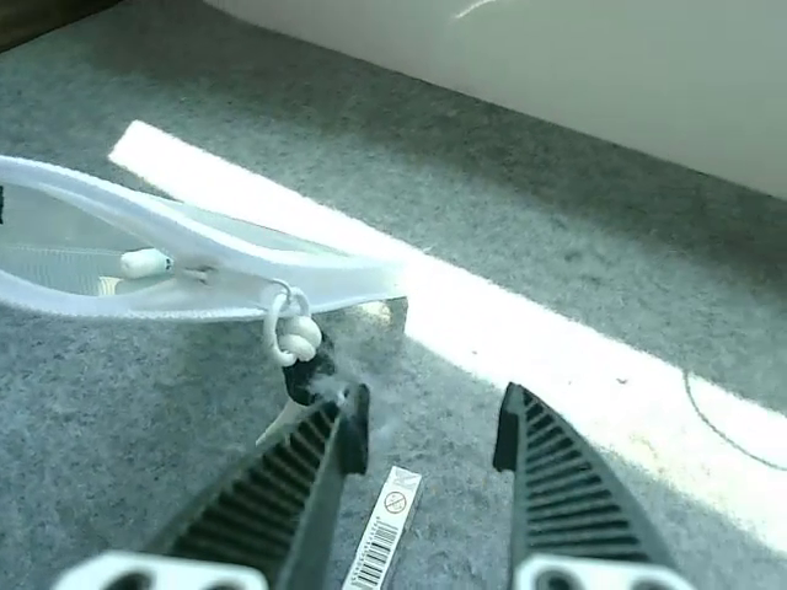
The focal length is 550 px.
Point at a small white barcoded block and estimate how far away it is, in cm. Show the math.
Location: (384, 541)
Edge pixels: (367, 526), (400, 539)
Apparent size = √((400 - 367)² + (539 - 526)²) = 35 px
True size ≈ 1.6 cm
Depth = focal length × true size / apparent size = 550 × 1.6 / 35 = 25.1 cm
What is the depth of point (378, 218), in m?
0.390
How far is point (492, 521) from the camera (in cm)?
25.7
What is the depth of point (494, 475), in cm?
27.1
